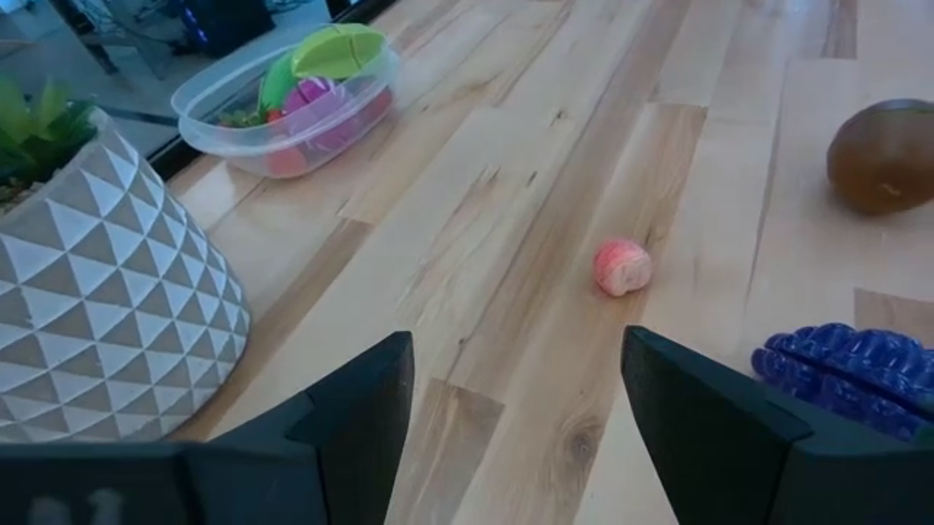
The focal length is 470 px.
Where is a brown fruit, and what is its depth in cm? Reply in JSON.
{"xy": [880, 153], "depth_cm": 22.3}
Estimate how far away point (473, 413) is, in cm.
21.7
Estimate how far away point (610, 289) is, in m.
0.238
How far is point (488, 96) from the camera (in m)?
0.402
